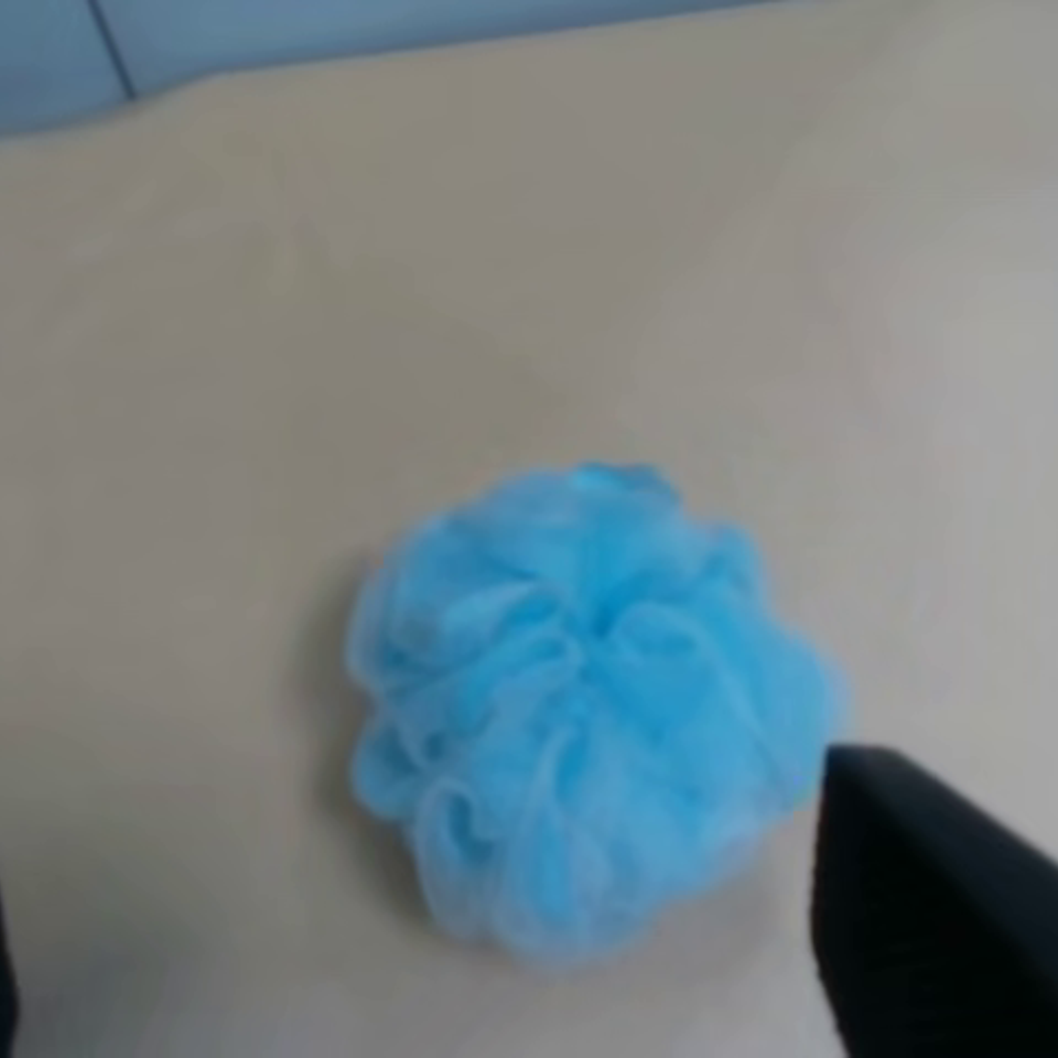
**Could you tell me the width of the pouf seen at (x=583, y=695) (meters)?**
0.124 m.

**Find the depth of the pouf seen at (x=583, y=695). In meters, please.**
0.347 m.

